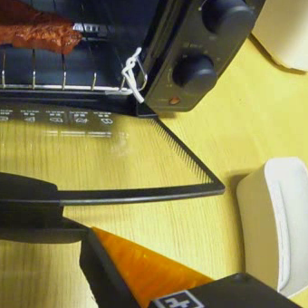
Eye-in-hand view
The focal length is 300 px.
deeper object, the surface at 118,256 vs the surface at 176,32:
The surface at 176,32
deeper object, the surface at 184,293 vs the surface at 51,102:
The surface at 51,102
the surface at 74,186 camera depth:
229 mm
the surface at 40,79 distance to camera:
234 mm
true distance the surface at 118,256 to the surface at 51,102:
182 mm
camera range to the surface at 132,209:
241 mm
